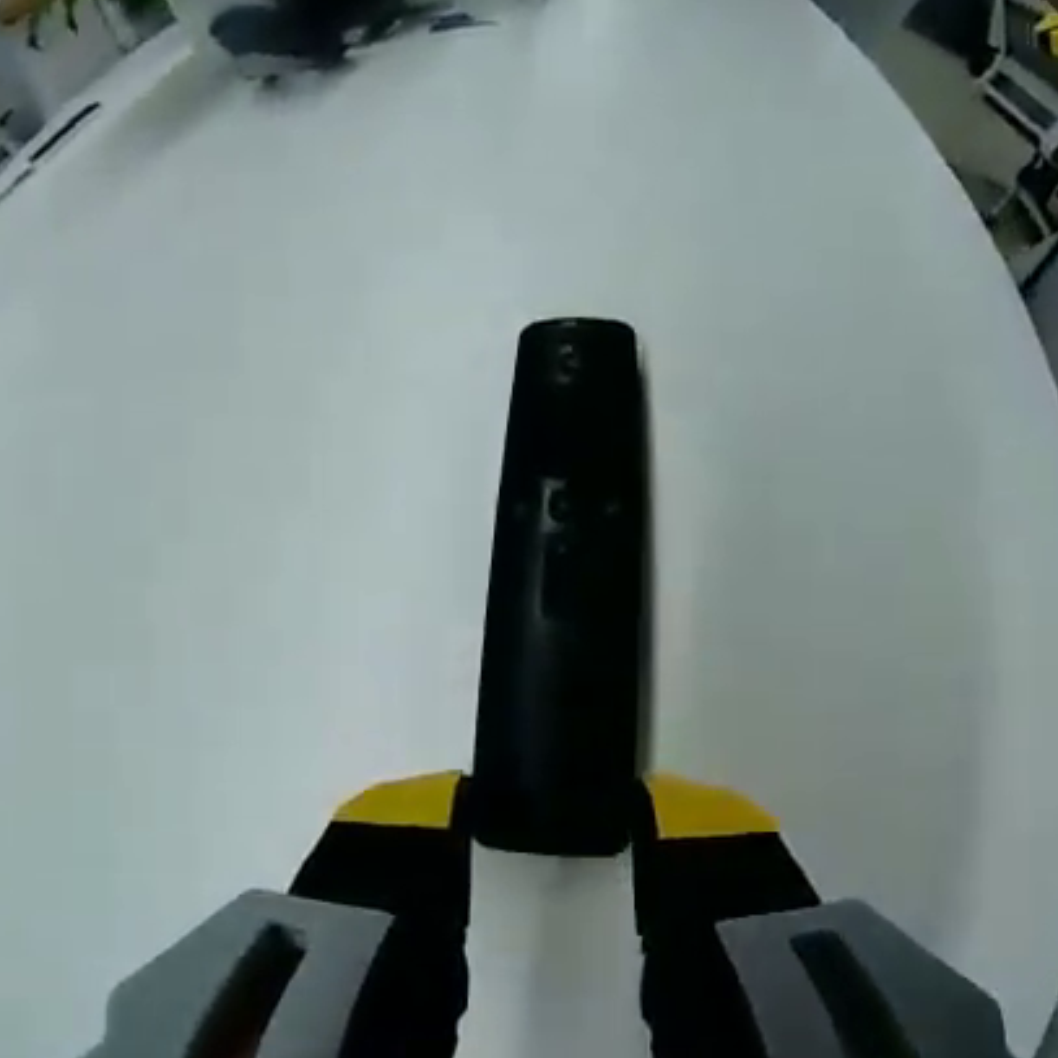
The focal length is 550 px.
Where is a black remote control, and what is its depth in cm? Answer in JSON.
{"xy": [557, 744], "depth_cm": 11.0}
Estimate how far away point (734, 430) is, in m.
0.176
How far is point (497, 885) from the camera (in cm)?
12.4
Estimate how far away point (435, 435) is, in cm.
17.5
